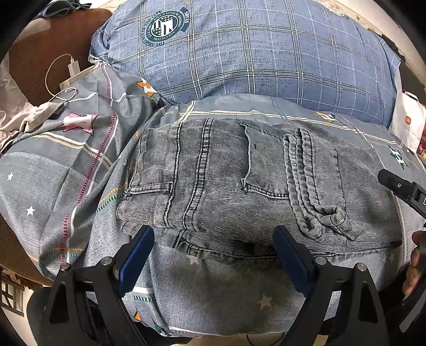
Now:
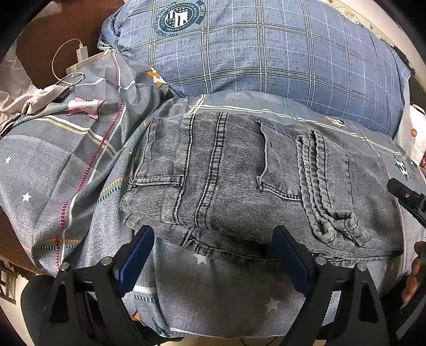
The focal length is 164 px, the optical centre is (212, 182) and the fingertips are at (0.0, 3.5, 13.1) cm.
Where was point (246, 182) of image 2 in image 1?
[231, 185]
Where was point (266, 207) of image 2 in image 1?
[251, 207]
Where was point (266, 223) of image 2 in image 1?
[251, 223]
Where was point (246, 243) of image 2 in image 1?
[233, 243]
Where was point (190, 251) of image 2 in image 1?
[182, 252]
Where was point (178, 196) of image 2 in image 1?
[168, 202]
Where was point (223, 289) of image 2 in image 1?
[215, 288]
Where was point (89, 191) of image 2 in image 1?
[88, 202]
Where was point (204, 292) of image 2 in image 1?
[197, 290]
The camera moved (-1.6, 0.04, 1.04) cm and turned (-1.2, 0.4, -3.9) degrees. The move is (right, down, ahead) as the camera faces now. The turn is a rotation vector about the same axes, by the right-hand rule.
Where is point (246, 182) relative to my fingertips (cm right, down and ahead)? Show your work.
Match in image 1: (231, 185)
Lens distortion: small
Without the rotation = (231, 185) rotated by (1.2, -0.4, 3.9) degrees = (230, 183)
Disparity in x = 230 − 246 = -16 px
Pixels from centre = 230 − 212 = 18 px
Depth = (focal length × move right − pixels from centre × move ahead) ÷ disparity = (164 × (-1.6) − 18 × 1.04) ÷ (-16) = (-262.4 − 18.72) ÷ (-16) = -281.12 ÷ (-16) = 17.6 cm
Right of the camera = (x − centre x) × depth ÷ focal length = (246 − 212) × 17.6 ÷ 164 = 3.6 cm
Down from the camera = (y − centre y) × depth ÷ focal length = (182 − 182) × 17.6 ÷ 164 = 0.0 cm
Offset = (right, down, depth) − fingertips = (3.6, 0.0, 17.6) − (0.0, 3.5, 13.1) = (3.6, -3.5, 4.5) cm
If I closed now, would that point be between the fingertips? no
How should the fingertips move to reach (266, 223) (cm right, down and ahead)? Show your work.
Match in image 1: (251, 223)
Lens distortion: too large to triangulate
Estimated depth ≈ 14.3 cm
Right of the camera ≈ 5.0 cm
Down from the camera ≈ 3.8 cm
Offset = (right, down, depth) − fingertips = (5.0, 3.8, 14.3) − (0.0, 3.5, 13.1) = (5.0, 0.3, 1.2) cm
If I closed now, would that point be between the fingertips? no
